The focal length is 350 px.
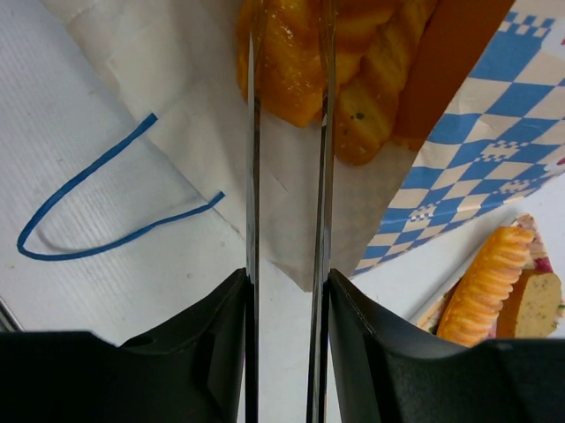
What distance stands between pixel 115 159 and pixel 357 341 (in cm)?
21.9

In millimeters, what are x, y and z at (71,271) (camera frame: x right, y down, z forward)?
(-154, 39, 242)

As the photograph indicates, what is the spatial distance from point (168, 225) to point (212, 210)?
0.114 ft

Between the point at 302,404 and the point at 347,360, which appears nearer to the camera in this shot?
the point at 347,360

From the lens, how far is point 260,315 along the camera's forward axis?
310mm

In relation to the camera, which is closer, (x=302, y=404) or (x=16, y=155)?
(x=16, y=155)

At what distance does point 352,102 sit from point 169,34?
130 mm

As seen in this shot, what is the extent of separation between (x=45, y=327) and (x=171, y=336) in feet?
0.768

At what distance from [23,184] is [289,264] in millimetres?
201

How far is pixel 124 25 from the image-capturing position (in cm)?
22.1

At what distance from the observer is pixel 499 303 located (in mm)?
375

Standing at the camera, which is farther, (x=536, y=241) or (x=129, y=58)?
(x=536, y=241)

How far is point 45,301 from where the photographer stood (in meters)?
0.239

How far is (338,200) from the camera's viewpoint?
0.304 meters

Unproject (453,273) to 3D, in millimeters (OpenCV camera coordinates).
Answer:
(188, 65, 396)

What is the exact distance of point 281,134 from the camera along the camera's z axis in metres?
0.260

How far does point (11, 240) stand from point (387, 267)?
31.5cm

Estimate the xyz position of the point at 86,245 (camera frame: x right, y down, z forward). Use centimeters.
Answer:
(-14.2, 2.0, 24.2)

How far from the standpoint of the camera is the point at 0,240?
0.221m

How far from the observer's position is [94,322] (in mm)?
255

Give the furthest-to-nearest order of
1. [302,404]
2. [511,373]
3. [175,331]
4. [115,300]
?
[302,404] → [115,300] → [175,331] → [511,373]

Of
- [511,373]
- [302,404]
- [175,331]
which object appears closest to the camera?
[511,373]

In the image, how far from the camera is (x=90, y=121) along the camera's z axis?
0.743ft
